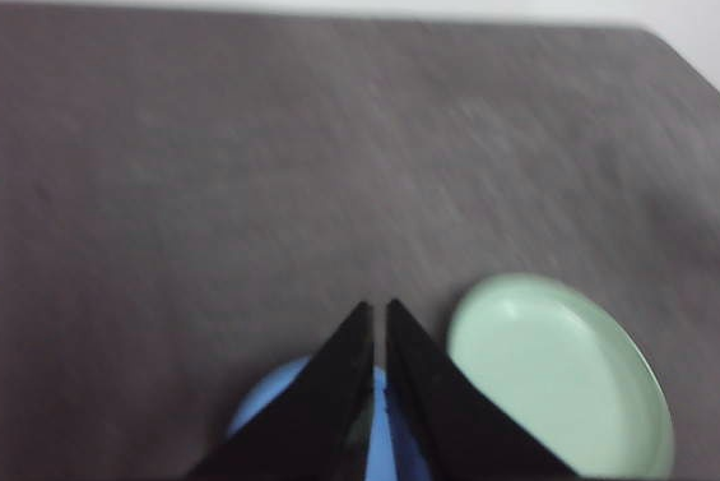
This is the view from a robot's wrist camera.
Distance from the fingertips to the green plate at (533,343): 17.3 inches.
